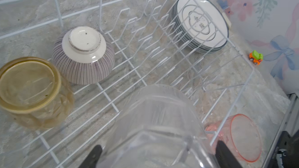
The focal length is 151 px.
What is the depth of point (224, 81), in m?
0.474
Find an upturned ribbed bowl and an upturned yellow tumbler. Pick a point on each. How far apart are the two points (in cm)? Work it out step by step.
Upturned ribbed bowl: pixel (83, 55), depth ≈ 24.9 cm
Upturned yellow tumbler: pixel (29, 91), depth ≈ 17.2 cm
Difference in the image plane ≈ 5.0 cm
Depth difference = 24.9 - 17.2 = 7.7 cm
Distance = √(difference in the image plane² + depth difference²) = √(5.0² + 7.7²) = 9.2 cm
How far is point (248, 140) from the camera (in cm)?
41.9
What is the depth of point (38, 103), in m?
0.170
